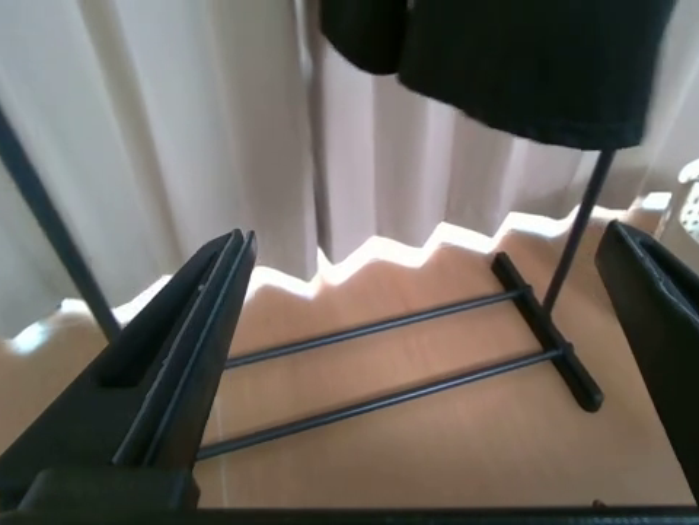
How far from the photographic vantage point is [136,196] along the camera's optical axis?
888 mm

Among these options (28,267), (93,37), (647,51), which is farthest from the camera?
(28,267)

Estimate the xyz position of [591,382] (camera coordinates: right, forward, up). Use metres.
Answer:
(0.460, 0.859, -0.228)

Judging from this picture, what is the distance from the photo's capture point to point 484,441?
820mm

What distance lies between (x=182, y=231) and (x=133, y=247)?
0.12m

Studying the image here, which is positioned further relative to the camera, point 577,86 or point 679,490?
point 679,490

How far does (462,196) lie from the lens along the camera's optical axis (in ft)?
3.60

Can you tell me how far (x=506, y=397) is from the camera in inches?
34.57

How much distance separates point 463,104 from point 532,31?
0.268 feet

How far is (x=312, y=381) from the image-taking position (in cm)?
92.9

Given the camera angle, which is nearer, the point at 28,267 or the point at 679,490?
the point at 679,490

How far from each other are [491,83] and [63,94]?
0.68m

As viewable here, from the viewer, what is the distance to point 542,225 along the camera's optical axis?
1222 mm

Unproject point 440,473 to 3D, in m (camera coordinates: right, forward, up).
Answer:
(0.155, 0.786, -0.355)

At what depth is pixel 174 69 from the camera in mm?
734

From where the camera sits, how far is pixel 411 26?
0.42 m

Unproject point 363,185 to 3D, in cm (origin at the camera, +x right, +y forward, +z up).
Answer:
(3.2, 98.9, 15.9)

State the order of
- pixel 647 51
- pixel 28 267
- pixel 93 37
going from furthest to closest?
pixel 28 267
pixel 93 37
pixel 647 51

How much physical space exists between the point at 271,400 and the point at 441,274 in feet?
1.59

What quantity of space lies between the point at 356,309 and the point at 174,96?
1.797 ft

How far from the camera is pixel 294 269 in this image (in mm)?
1061

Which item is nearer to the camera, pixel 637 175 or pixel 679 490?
pixel 679 490

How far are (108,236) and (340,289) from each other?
0.48 metres
